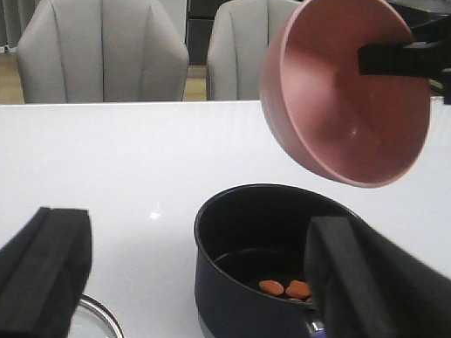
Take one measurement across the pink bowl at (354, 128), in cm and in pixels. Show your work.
Actual size ≈ 12.3 cm
Opposite edges: (278, 31), (421, 146)
Size in pixels = √((421 - 278)² + (146 - 31)²) = 184 px
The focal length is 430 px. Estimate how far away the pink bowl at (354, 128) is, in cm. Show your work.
Depth = focal length · actual size / size in pixels = 430 · 12.3 / 184 = 28.7 cm
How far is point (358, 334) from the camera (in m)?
0.079
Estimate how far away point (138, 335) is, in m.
0.386
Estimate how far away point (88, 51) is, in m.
1.292
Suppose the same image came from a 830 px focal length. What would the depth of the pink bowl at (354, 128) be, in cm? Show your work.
Depth = focal length · actual size / size in pixels = 830 · 12.3 / 184 = 55.5 cm
